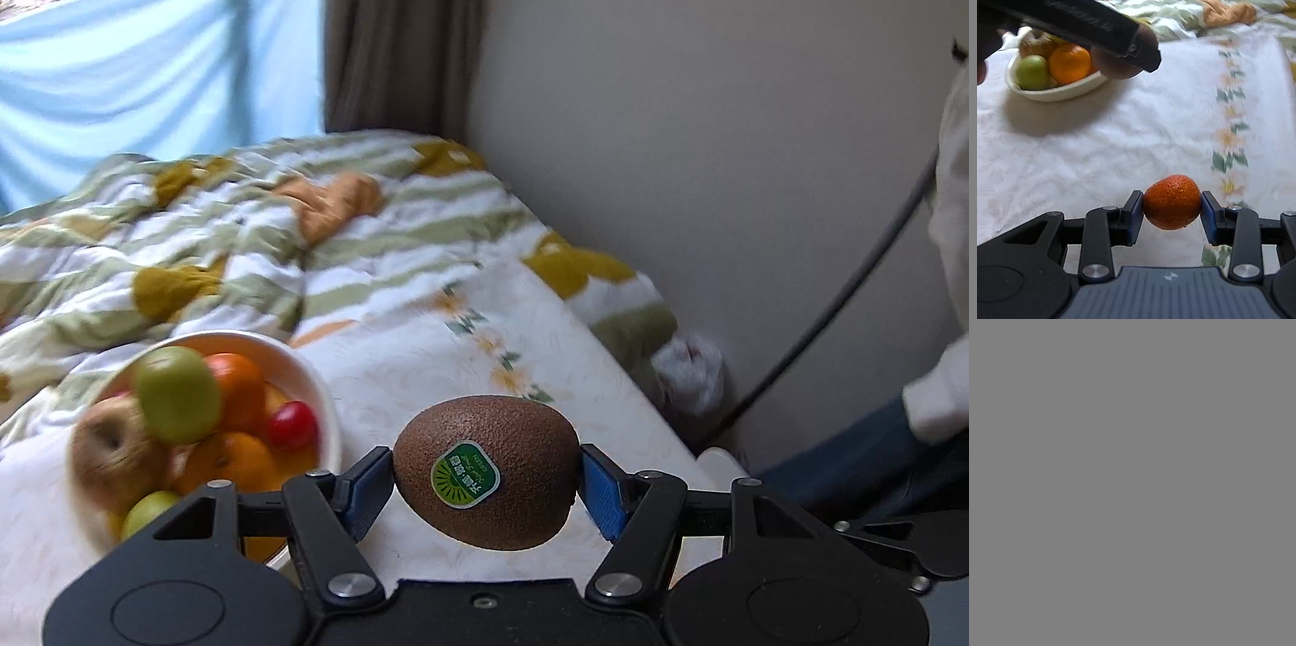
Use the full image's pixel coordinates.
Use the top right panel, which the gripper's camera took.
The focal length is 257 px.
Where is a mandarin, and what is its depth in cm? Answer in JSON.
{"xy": [1171, 203], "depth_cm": 12.3}
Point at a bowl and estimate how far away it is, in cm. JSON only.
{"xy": [1056, 92], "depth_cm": 27.5}
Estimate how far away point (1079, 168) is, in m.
0.24
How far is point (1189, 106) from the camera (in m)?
0.30
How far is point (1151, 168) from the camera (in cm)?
24.3
